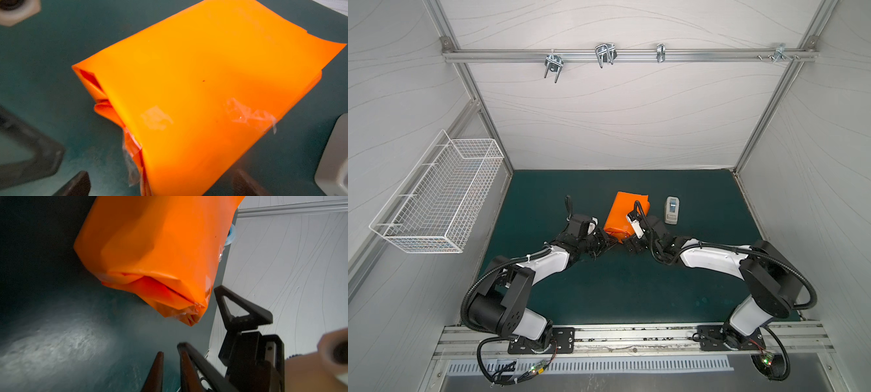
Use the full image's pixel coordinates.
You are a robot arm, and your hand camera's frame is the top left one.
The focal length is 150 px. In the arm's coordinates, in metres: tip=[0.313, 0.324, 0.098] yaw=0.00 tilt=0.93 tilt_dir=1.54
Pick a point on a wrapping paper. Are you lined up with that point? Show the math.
Wrapping paper: pixel (205, 95)
Going straight down, the gripper lands at: (157, 179)
Error right in the picture: about 0.044 m
Error up in the picture: about 0.064 m
Picture right, in the arm's axes = (cos(yaw), sin(yaw)) = (cos(0.00), sin(0.00)) = (1.000, 0.000)
Picture up, in the arm's axes = (-sin(yaw), cos(yaw)) = (0.000, 1.000)
Move = error right * picture right + error up * picture up = 0.044 * (1.000, 0.000) + 0.064 * (0.000, 1.000) = (0.044, 0.064) m
New position = tip + move = (0.313, 0.324) + (0.044, 0.064) = (0.357, 0.388) m
Distance to move = sqrt(0.044^2 + 0.064^2) = 0.078 m
Lined up (within 0.02 m)? 0.078 >= 0.02, so no
